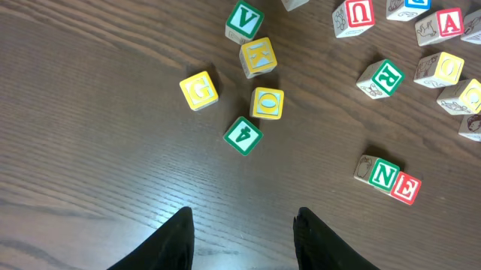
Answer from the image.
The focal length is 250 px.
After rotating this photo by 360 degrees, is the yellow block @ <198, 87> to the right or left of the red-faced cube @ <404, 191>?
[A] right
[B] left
[B]

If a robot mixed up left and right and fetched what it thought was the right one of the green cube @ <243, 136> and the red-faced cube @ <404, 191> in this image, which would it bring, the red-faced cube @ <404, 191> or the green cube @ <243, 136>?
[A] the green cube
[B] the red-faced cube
[A]

